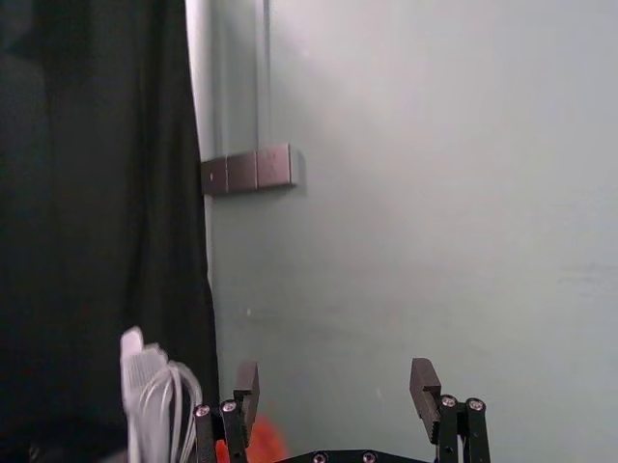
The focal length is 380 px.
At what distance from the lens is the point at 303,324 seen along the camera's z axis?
846mm

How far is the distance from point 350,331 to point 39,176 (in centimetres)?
68.4

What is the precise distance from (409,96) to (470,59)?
12.0 centimetres

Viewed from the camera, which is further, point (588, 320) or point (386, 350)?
point (386, 350)

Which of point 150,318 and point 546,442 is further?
point 150,318

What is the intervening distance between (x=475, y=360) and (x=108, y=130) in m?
0.862

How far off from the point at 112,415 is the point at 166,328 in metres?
0.209

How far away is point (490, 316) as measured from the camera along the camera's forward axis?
0.666 m

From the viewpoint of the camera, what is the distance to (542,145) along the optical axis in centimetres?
62.9

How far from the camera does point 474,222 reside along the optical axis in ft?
2.228

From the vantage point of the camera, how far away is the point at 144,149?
0.857 meters

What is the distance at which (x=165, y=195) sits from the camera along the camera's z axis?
89.3 centimetres

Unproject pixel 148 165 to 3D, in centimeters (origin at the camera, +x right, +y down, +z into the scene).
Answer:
(-36.6, -15.3, 86.5)

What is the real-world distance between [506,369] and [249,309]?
1.820 feet

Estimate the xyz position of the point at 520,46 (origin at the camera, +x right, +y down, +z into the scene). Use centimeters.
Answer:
(36.2, -31.7, 64.1)

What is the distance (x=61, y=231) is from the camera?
0.751 meters

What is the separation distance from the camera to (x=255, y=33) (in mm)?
880

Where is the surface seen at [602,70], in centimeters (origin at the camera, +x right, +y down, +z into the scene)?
(46.2, -25.5, 59.3)

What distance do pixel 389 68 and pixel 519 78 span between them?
9.12 inches

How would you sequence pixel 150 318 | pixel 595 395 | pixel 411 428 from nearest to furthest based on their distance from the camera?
pixel 595 395, pixel 411 428, pixel 150 318

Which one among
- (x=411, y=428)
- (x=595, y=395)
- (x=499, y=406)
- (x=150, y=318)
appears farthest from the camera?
(x=150, y=318)

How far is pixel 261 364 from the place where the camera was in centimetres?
89.8
